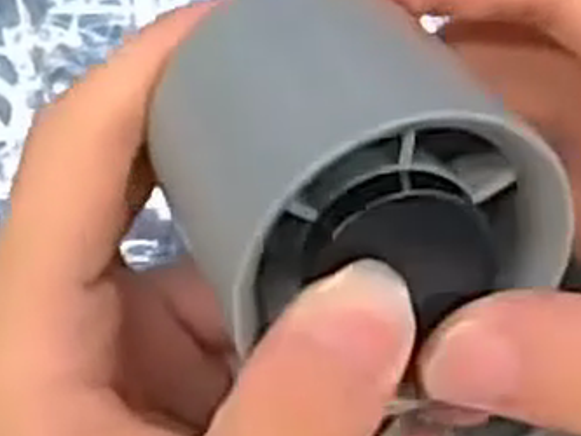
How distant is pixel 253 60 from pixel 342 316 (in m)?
0.052

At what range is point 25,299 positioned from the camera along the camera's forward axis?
226mm

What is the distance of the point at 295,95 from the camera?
0.226 metres

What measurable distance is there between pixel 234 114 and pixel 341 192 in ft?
0.096

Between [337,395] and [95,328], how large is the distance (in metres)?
0.049

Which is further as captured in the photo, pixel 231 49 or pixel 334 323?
pixel 231 49

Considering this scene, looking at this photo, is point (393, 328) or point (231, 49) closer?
point (393, 328)

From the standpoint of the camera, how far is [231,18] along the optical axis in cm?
23.4

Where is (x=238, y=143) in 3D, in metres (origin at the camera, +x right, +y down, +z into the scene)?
(-0.009, -0.012, 0.224)

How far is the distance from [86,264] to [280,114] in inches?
1.64

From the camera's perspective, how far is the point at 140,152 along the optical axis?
23.9cm

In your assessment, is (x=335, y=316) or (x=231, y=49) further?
(x=231, y=49)

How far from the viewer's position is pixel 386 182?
0.682 ft

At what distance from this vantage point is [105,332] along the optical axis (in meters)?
0.230

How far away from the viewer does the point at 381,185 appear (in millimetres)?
208

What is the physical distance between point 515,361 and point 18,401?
83 mm

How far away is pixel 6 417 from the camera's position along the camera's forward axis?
227mm

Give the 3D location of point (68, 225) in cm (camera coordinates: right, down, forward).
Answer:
(-3.8, 0.1, 22.9)

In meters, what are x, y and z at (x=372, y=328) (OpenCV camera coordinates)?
(0.012, 0.017, 0.202)

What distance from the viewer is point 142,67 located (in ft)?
0.773

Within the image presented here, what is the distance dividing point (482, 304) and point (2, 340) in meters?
0.081
